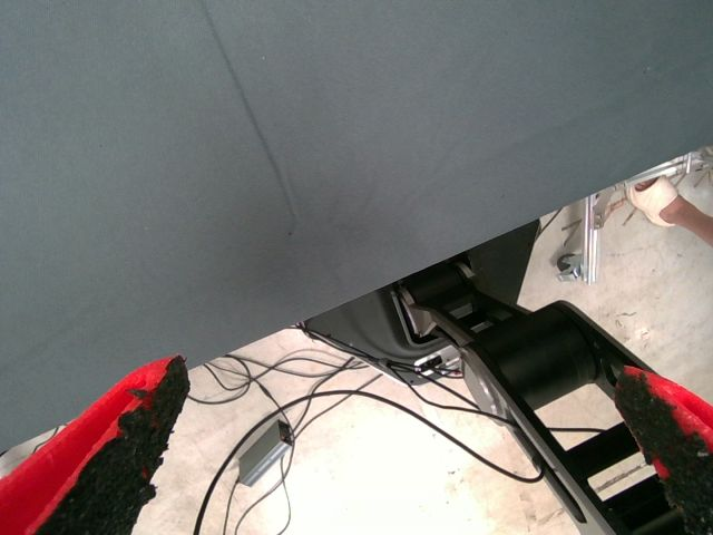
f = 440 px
Judging by eye, the surface at (662, 515) is 16 inches from the camera.
Judging by eye, the surface at (79, 310) is 10 inches from the camera.
distance from the surface at (662, 515) to the surface at (79, 310) is roughly 20 inches
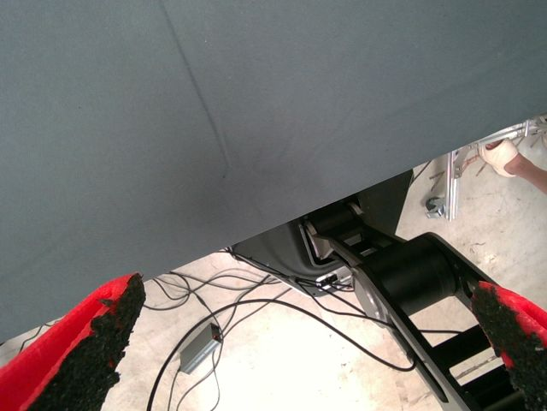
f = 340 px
Judging by eye, the surface at (331, 348) is 69 inches from the camera.
Judging by eye, the surface at (194, 86) is 10 inches from the camera.
distance from the surface at (331, 348) to the surface at (194, 86) is roughly 68 inches
